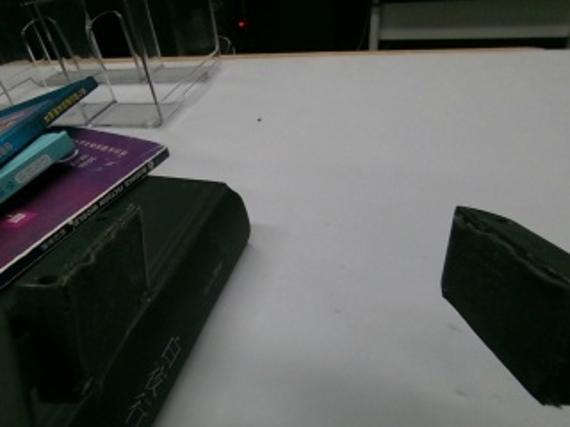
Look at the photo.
[INFO] the spot at pixel (323,214) or the spot at pixel (187,305) nearer camera: The spot at pixel (187,305)
[INFO] the spot at pixel (467,91) ↔ the spot at pixel (567,333) distance: 302 mm
[INFO] the spot at pixel (289,335) depth from viewpoint: 164 mm
[INFO] closest to lens, the spot at pixel (252,109) or the spot at pixel (228,182): The spot at pixel (228,182)
[INFO] farther from lens, the spot at pixel (567,333) or the spot at pixel (467,91): The spot at pixel (467,91)
[INFO] the spot at pixel (289,335)–the spot at pixel (187,305) distance: 45 mm
